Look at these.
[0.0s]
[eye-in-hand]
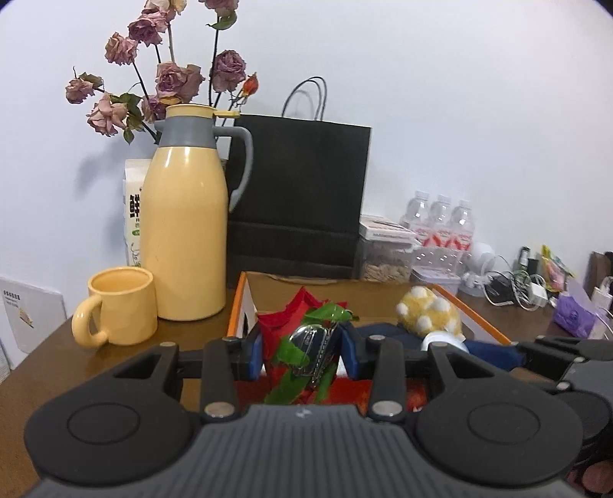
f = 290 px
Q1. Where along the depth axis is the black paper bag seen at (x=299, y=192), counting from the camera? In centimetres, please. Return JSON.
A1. {"value_cm": 50.7}

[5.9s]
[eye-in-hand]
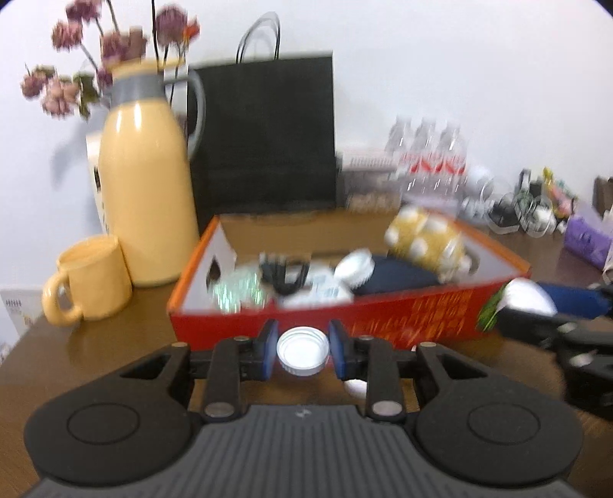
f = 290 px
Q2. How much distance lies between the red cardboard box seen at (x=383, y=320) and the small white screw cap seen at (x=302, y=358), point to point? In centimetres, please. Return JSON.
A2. {"value_cm": 10.2}

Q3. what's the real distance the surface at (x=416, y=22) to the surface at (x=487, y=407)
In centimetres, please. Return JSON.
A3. {"value_cm": 72.3}

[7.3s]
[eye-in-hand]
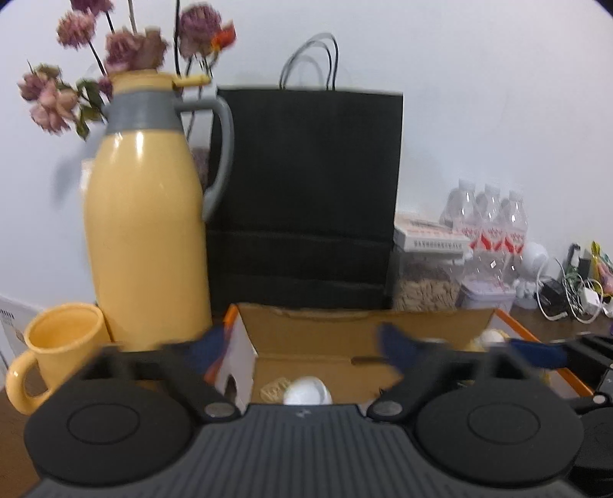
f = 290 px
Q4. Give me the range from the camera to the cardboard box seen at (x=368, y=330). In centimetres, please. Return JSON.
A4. {"value_cm": 30.5}

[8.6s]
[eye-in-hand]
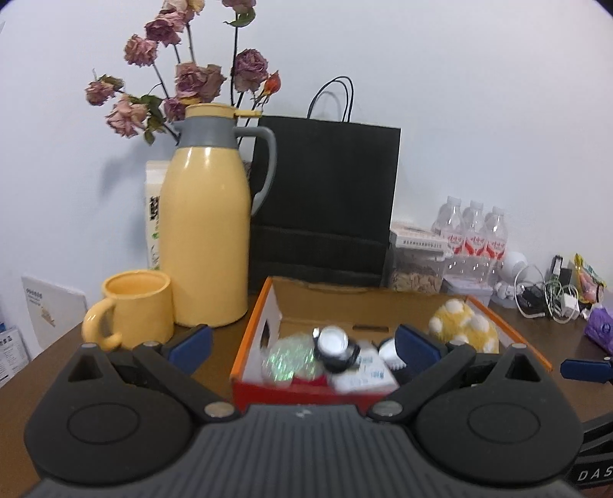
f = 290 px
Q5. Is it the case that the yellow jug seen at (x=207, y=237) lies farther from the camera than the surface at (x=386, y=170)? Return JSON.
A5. {"value": false}

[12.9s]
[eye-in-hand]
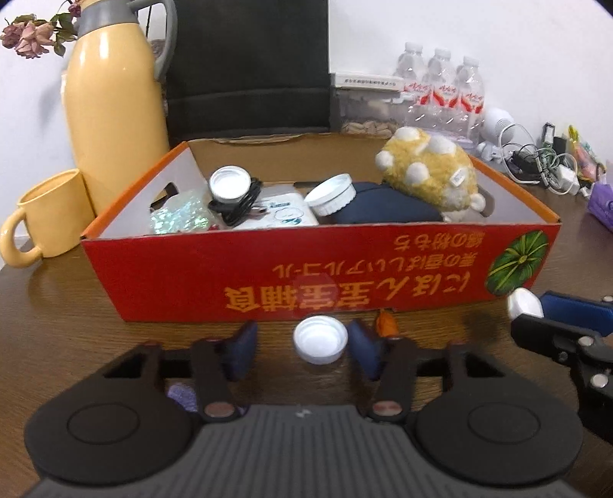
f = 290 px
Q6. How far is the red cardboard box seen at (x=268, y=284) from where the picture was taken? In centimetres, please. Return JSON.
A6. {"value_cm": 15.6}

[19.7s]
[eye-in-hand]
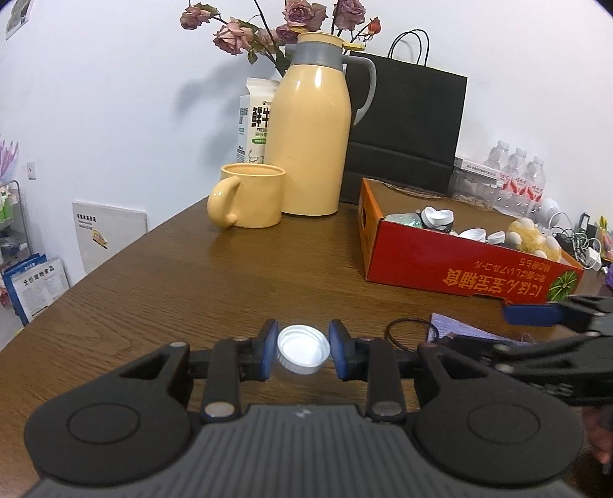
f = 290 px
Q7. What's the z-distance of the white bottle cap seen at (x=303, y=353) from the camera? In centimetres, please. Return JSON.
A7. {"value_cm": 13.3}

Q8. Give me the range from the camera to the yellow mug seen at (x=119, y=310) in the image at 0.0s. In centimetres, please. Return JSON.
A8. {"value_cm": 29.2}

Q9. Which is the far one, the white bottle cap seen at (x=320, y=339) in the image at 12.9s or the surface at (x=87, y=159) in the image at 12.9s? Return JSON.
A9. {"value": "surface at (x=87, y=159) in the image at 12.9s"}

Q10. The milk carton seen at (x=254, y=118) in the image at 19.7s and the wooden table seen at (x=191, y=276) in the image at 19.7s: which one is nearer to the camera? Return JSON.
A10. {"value": "wooden table"}

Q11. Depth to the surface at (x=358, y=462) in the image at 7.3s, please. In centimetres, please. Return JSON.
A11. {"value_cm": 4.3}

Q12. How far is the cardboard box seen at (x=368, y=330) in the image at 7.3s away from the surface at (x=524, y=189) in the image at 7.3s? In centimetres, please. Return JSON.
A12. {"value_cm": 47.8}

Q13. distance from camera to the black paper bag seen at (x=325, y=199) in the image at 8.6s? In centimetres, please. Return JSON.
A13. {"value_cm": 48.6}

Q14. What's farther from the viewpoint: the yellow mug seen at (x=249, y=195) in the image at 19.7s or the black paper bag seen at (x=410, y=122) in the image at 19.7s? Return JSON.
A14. {"value": "black paper bag"}

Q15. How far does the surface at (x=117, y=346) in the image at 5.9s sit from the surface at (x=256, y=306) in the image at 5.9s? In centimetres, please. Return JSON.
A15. {"value_cm": 16.3}

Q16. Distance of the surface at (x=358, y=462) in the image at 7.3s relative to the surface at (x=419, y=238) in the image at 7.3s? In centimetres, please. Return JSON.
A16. {"value_cm": 32.0}

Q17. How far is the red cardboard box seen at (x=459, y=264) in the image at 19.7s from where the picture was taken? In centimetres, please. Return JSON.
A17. {"value_cm": 27.6}

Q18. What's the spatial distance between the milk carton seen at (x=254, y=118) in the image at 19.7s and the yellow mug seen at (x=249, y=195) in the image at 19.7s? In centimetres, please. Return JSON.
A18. {"value_cm": 20.9}

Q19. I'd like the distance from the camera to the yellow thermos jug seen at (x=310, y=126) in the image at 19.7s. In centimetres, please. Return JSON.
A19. {"value_cm": 40.4}

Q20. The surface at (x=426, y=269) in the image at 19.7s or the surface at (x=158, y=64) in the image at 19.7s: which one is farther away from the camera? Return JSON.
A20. {"value": "surface at (x=158, y=64) in the image at 19.7s"}

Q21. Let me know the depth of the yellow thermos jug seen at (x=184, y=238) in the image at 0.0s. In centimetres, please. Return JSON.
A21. {"value_cm": 36.5}

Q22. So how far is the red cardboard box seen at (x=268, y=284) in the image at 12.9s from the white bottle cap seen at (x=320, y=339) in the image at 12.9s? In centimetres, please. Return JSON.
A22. {"value_cm": 4.3}

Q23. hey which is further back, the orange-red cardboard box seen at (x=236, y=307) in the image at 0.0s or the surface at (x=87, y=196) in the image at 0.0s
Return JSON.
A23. {"value": "surface at (x=87, y=196) in the image at 0.0s"}

